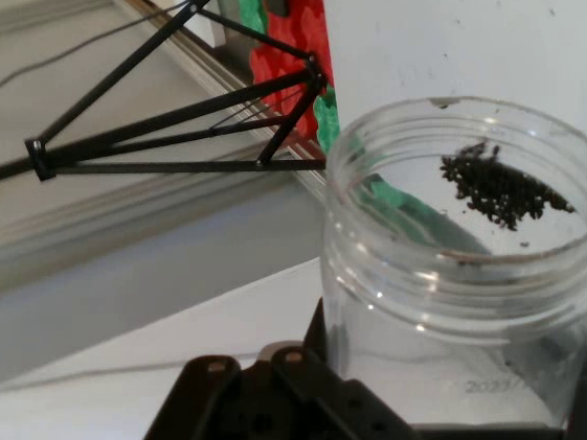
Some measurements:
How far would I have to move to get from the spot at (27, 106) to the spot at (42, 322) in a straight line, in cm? 103.6 cm.
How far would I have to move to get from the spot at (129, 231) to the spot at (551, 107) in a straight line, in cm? 80.7 cm.
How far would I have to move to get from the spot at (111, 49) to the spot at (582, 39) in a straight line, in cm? 189.7 cm.
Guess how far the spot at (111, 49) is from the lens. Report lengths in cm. 210.5 cm.
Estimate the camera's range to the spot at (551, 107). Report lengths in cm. 49.1 cm.
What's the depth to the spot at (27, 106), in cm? 182.0 cm.
